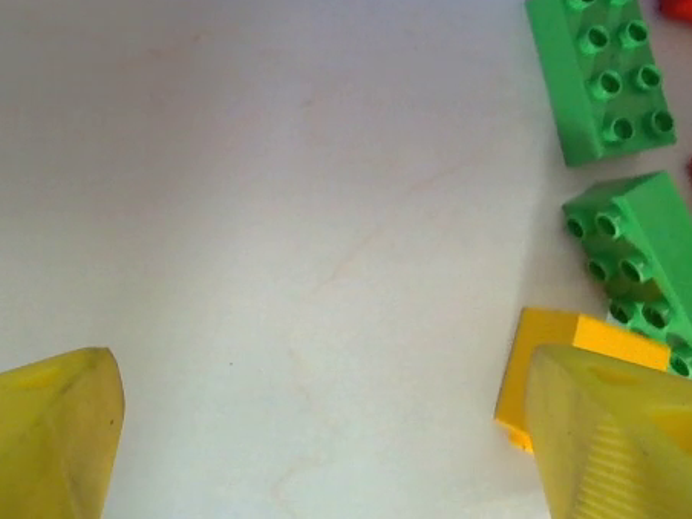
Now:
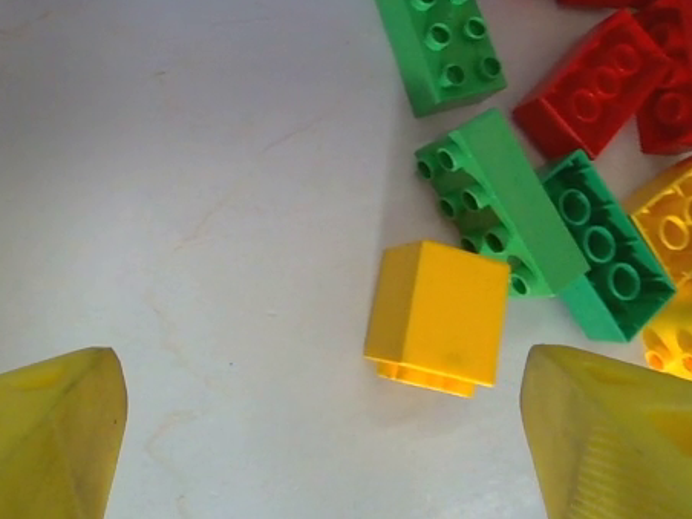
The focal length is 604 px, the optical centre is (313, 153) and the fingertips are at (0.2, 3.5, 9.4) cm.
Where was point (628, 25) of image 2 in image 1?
out of view
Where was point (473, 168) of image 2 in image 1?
[637, 237]
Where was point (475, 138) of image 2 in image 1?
[641, 204]
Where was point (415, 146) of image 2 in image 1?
[564, 198]
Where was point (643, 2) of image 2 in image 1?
out of view
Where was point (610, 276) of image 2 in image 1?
out of view
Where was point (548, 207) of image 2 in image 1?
out of view
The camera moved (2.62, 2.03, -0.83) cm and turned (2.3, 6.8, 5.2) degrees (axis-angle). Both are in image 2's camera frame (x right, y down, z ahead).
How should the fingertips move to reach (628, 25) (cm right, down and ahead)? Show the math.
In image 1: out of view, so can't triangulate
Depth by eye ≈ 24.8 cm
Right of the camera ≈ 13.1 cm
Down from the camera ≈ -5.3 cm
From the fingertips = (right, down, depth) - fingertips = (13.1, -5.3, 24.8) - (0.2, 3.5, 9.4) = (12.9, -8.8, 15.4) cm
If I closed now, would that point be between the fingertips? no
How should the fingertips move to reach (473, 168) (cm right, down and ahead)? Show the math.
In image 1: (637, 237)
Lens distortion: small
With the camera's turn undone = (637, 237) rotated by (-2.3, -6.8, -5.2) degrees = (558, 231)
Disparity in x = 558 - 473 = 85 px
Pixels from centre = 558 - 313 = 245 px
Depth = (focal length * move right - pixels from centre * move ahead) / disparity = (604 * 2.62 - 245 * (-0.83)) / 85 = (1582.48 - (-203.35)) / 85 = 1785.83 / 85 = 21.0 cm
Right of the camera = (x - centre x) * depth / focal length = (473 - 313) * 21.0 / 604 = 5.6 cm
Down from the camera = (y - centre y) * depth / focal length = (168 - 153) * 21.0 / 604 = 0.5 cm
From the fingertips = (right, down, depth) - fingertips = (5.6, 0.5, 21.0) - (0.2, 3.5, 9.4) = (5.4, -3.0, 11.6) cm
If I closed now, would that point be between the fingertips? no
